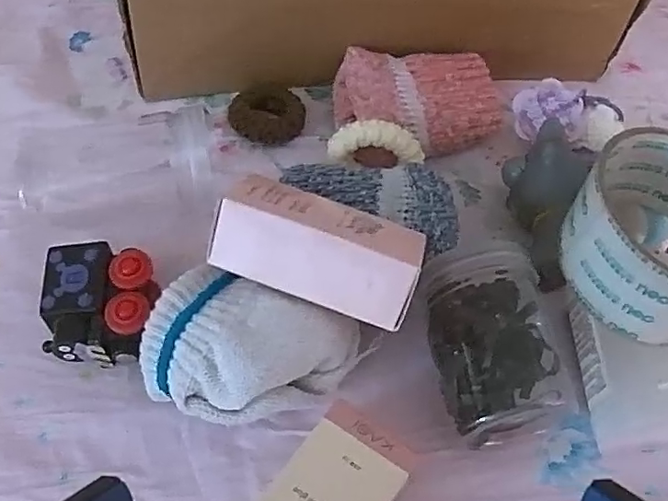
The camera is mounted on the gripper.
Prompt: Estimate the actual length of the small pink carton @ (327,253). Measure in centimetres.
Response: 7.9 cm

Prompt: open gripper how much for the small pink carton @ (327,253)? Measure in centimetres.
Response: 4.0 cm

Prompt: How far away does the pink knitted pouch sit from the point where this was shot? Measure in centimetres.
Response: 33.9 cm

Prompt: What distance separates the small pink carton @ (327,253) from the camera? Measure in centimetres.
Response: 25.3 cm

